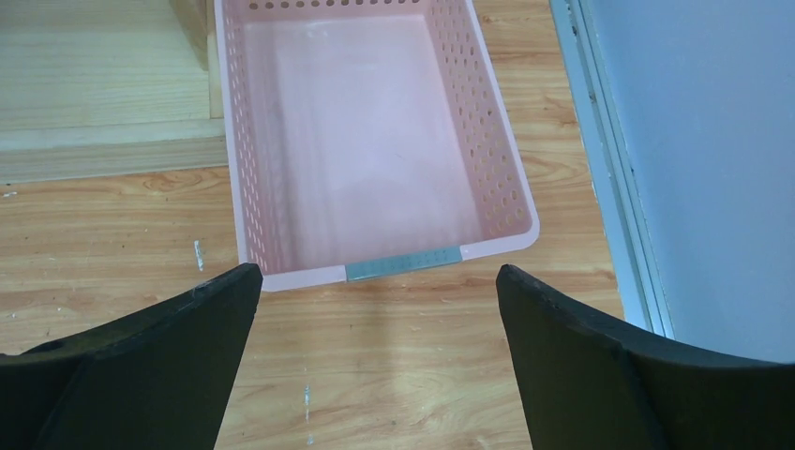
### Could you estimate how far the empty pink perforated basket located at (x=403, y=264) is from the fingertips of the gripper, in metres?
Around 0.120 metres.

